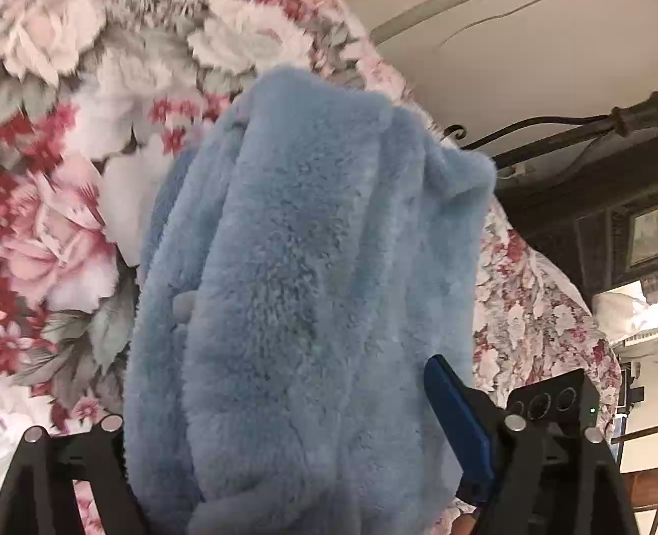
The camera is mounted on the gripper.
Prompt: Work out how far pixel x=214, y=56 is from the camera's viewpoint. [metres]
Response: 0.178 m

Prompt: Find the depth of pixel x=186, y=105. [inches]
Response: 6.3 in

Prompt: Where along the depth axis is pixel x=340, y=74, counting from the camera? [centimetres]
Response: 25.7 cm

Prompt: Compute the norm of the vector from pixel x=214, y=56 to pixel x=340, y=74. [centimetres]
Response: 12.6 cm

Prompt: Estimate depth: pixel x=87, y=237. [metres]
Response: 0.119 m

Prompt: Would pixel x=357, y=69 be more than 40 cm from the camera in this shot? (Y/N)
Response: N

